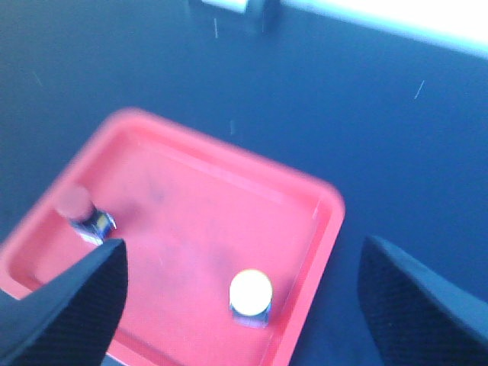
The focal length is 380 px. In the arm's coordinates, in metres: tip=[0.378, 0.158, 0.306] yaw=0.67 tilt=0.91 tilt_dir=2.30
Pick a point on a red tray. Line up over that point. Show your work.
Red tray: pixel (206, 210)
Going straight down, the gripper lands at: (256, 355)
Error right in the image ≈ -0.061 m
Error up in the image ≈ 0.164 m
Image right, in the arm's axes = (cos(yaw), sin(yaw)) = (cos(0.67), sin(0.67)) = (0.784, 0.621)
Image up, in the arm's axes = (-sin(yaw), cos(yaw)) = (-0.621, 0.784)
Move = error right × image right + error up × image up = -0.061 × (0.784, 0.621) + 0.164 × (-0.621, 0.784) = (-0.150, 0.091) m
Target = tip + move = (0.378, 0.158) + (-0.150, 0.091) = (0.228, 0.249) m
Distance to move = √((-0.150)² + 0.091²) = 0.175 m
Lined up already (within 0.02 m)? 0.175 ≥ 0.02, so no
